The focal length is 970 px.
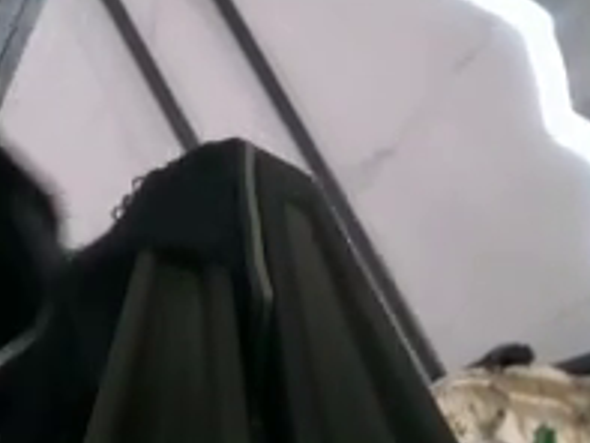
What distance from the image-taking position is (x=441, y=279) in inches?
48.87

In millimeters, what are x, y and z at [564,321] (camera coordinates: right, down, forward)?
(336, 127, 1303)

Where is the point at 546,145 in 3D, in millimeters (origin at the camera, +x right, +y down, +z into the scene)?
(336, -106, 1385)

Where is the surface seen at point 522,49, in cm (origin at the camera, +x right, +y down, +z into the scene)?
(31.3, -24.4, 142.2)

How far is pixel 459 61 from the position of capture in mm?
1369

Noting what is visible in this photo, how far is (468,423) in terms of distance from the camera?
70.3 cm

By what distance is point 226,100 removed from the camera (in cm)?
118.6

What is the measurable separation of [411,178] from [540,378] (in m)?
0.629

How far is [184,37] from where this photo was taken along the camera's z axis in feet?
3.896

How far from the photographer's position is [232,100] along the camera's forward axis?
3.903 feet

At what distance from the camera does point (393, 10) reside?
1347 mm

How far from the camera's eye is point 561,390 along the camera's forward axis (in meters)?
0.645

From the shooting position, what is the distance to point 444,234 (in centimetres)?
126.4
